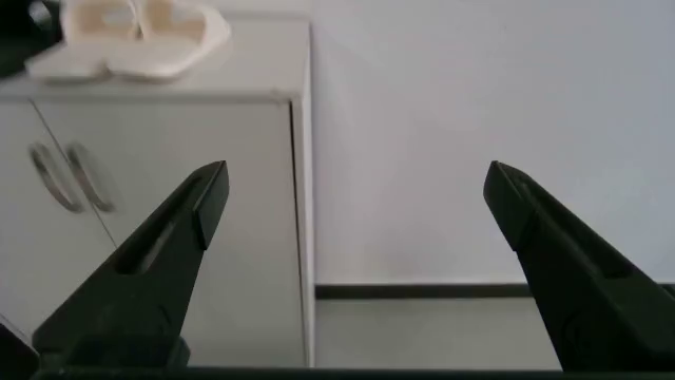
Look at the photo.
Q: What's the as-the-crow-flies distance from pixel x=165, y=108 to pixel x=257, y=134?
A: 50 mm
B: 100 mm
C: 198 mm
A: B
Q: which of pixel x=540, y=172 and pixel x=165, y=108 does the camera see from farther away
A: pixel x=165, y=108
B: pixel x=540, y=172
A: B
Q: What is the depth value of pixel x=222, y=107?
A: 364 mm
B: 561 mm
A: A
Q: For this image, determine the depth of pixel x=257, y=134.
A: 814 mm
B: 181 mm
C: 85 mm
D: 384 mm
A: D
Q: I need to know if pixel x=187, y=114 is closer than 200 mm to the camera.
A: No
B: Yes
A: A
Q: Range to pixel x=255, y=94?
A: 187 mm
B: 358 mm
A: B
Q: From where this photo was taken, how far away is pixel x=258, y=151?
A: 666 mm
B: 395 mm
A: B
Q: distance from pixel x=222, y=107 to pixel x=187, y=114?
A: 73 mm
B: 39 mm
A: B
